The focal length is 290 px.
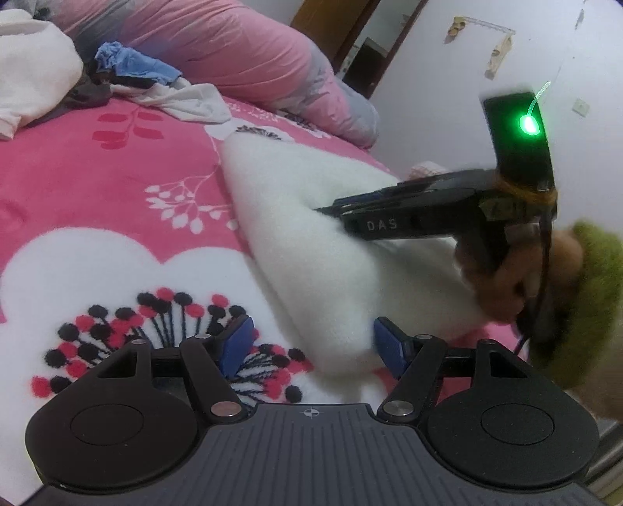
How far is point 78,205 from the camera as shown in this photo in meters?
0.158

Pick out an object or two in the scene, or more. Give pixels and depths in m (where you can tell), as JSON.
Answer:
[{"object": "garment", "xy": [312, 234], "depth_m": 0.183}, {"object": "rolled duvet", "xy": [241, 51], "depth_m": 0.585}, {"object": "bed", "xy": [78, 187], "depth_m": 0.173}, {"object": "blanket", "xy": [58, 202]}]

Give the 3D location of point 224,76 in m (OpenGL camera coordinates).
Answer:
(-0.226, 0.466, -0.628)

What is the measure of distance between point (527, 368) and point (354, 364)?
3.61 inches

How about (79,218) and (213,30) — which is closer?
(79,218)

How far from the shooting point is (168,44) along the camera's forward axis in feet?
1.552

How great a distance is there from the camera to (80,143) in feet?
0.746

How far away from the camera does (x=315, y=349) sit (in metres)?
0.150

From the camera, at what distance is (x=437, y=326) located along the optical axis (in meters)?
0.166

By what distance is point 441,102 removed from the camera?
5.032ft

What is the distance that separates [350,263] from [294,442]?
4.83 inches

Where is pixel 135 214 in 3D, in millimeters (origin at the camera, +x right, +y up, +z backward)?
(-130, 31, -185)

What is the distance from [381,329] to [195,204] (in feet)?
0.618

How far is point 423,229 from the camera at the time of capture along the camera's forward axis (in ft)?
0.507

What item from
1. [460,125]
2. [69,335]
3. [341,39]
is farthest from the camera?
[341,39]

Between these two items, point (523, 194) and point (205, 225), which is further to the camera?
point (205, 225)

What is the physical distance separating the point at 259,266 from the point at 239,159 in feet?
0.420

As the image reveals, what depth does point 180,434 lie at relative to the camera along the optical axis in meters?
0.049
